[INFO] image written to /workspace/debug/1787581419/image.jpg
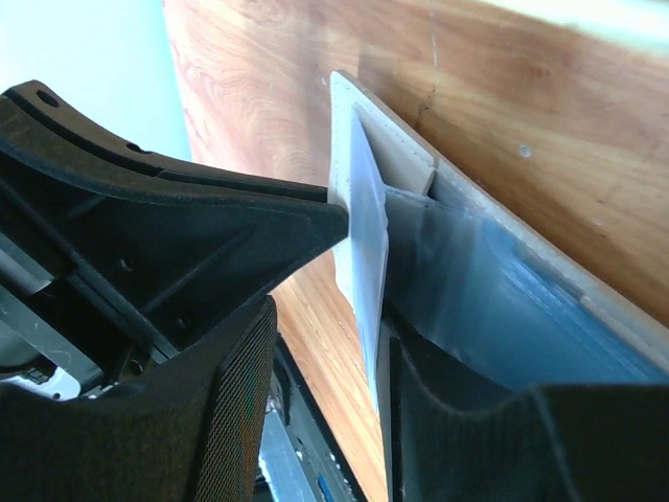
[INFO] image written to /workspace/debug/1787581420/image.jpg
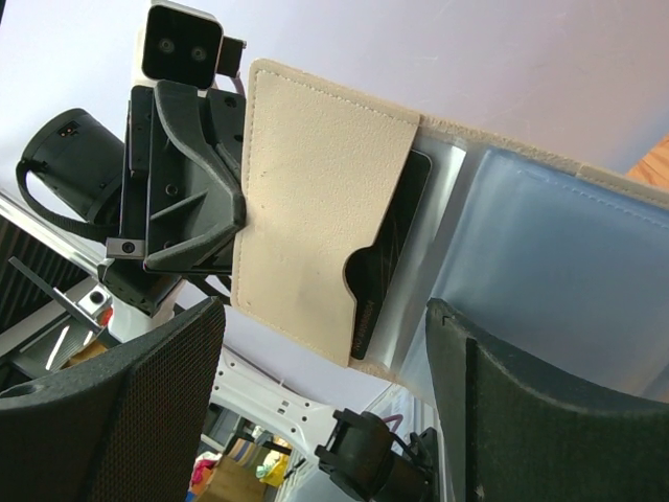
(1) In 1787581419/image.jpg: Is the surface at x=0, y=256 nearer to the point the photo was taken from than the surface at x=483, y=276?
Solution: no
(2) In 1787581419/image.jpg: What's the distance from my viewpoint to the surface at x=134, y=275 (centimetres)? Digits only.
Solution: 15.6
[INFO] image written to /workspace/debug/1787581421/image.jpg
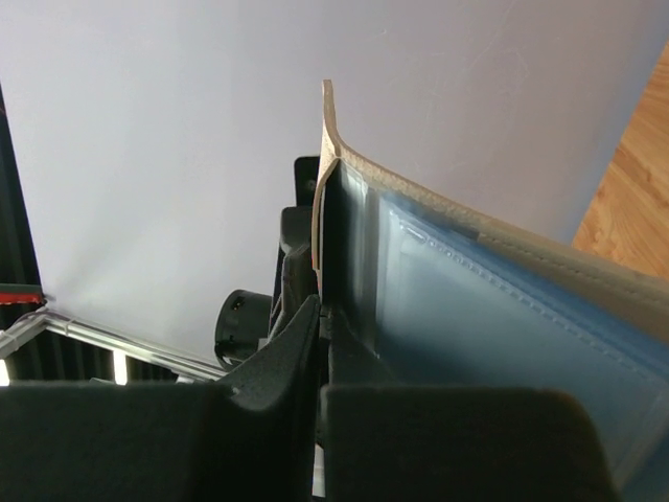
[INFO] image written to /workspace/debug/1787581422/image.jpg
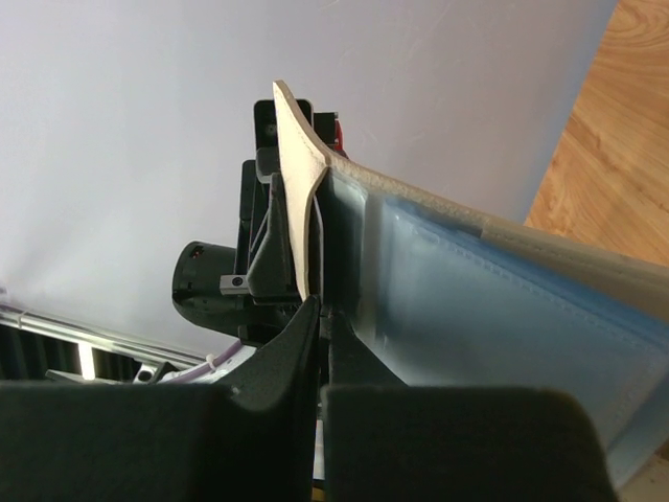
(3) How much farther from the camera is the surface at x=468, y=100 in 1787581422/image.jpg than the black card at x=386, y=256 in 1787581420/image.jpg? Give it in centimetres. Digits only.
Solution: 44.3
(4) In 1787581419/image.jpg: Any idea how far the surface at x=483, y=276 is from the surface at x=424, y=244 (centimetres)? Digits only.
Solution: 1.9
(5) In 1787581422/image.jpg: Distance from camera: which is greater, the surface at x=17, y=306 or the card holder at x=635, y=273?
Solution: surface at x=17, y=306
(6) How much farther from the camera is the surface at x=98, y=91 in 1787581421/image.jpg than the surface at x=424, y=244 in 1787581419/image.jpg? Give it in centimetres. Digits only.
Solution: 59.4
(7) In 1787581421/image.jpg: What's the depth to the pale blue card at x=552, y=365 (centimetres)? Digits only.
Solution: 9.7
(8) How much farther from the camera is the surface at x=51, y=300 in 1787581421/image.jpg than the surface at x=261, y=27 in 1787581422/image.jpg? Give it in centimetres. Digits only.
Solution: 37.0
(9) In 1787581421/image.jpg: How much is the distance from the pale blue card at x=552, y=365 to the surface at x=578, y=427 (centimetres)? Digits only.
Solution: 7.1
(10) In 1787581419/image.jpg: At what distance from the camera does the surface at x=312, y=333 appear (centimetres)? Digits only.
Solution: 29.5
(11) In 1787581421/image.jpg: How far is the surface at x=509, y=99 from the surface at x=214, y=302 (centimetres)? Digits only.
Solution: 60.8
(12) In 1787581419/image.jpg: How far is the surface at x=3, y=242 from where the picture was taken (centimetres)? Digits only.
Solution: 12.8
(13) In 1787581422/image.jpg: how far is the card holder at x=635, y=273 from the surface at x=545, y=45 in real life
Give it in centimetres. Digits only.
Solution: 56.7
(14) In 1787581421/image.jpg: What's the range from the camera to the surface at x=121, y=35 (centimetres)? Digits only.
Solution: 66.5
